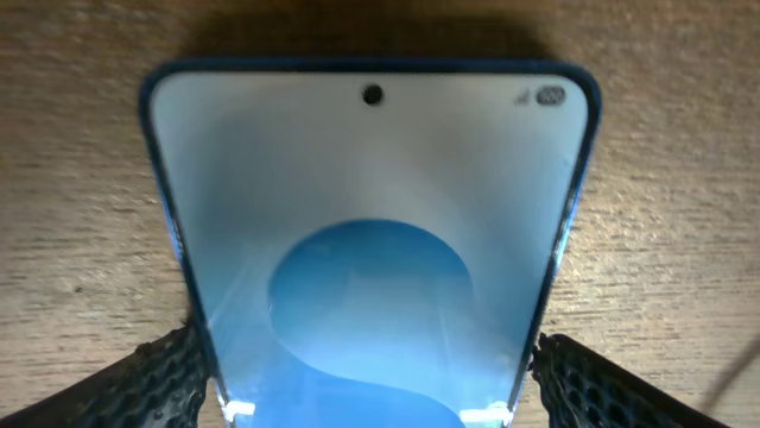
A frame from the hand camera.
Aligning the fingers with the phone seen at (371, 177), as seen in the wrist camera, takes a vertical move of 4.9 centimeters up.
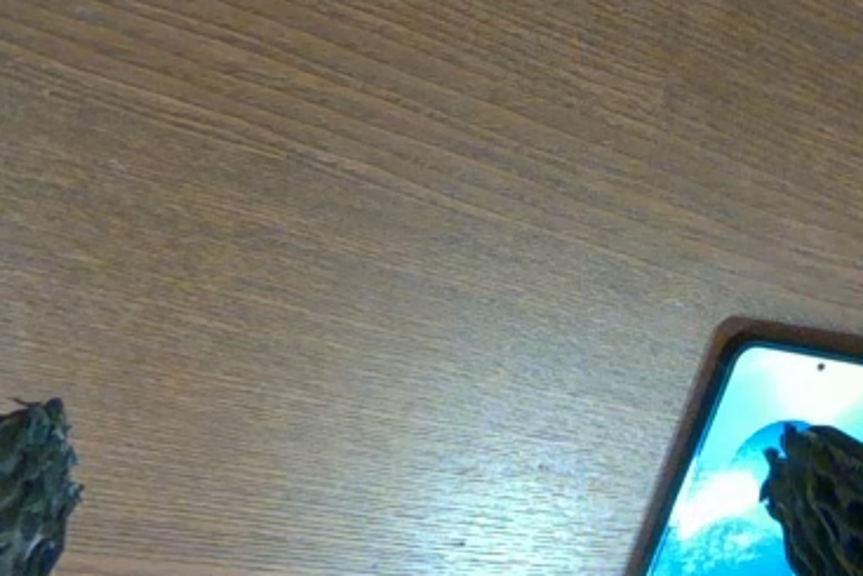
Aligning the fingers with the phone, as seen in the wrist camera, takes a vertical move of 19.2 centimeters down.
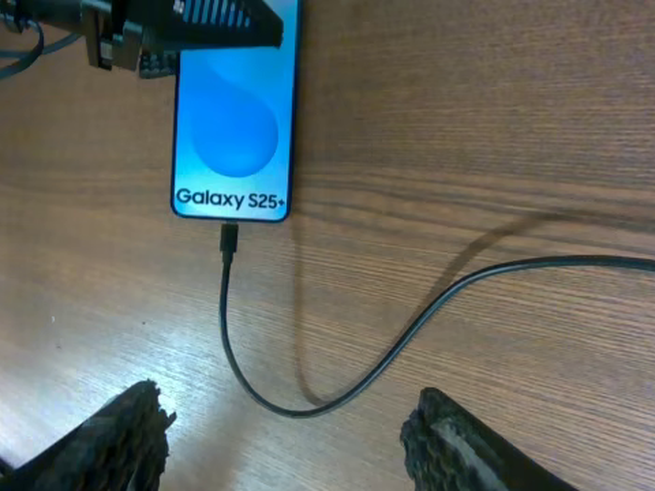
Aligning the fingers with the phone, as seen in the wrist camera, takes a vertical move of 4.7 centimeters up.
